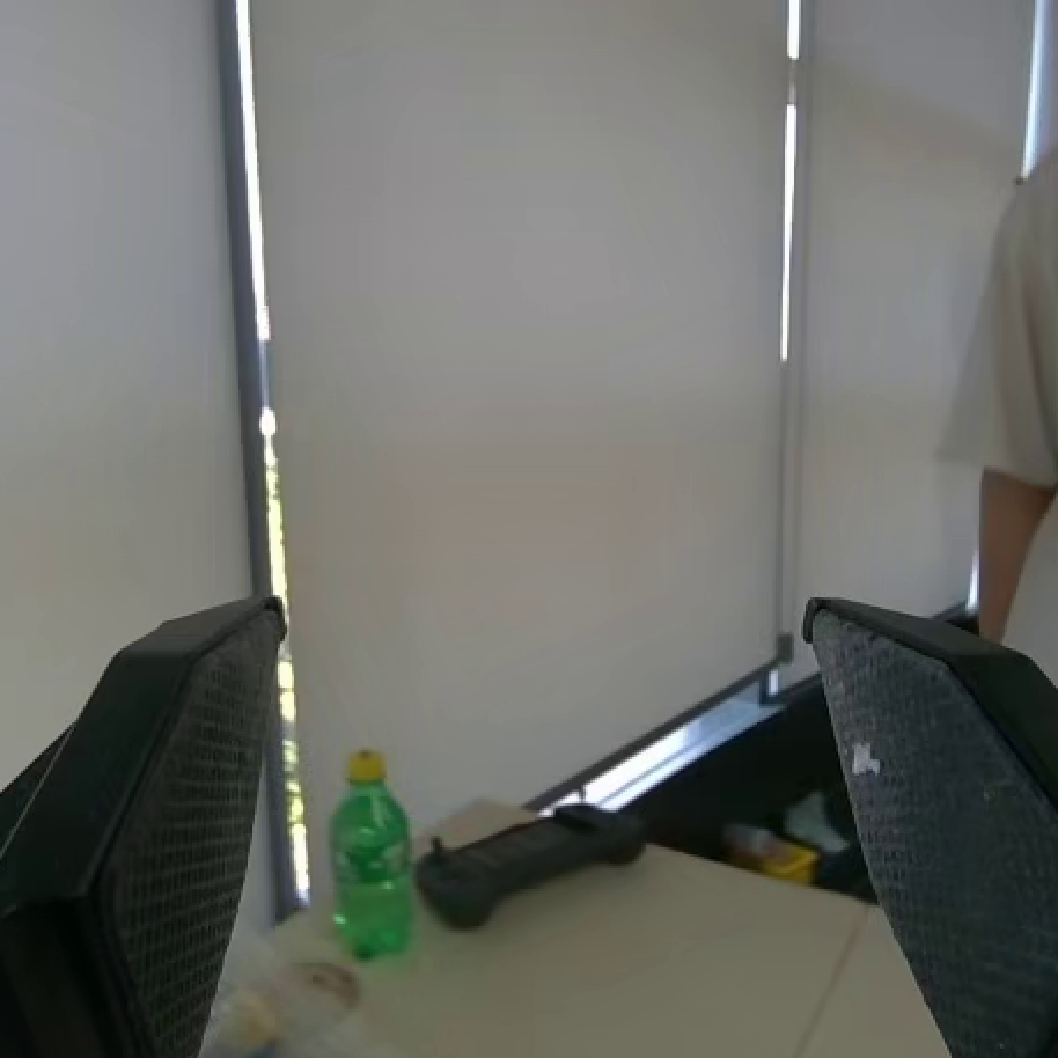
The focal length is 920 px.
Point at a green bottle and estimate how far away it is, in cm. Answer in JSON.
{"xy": [371, 853], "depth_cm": 68.5}
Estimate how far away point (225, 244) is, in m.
0.86
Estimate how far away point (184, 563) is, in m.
0.87
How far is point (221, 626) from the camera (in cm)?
8.9
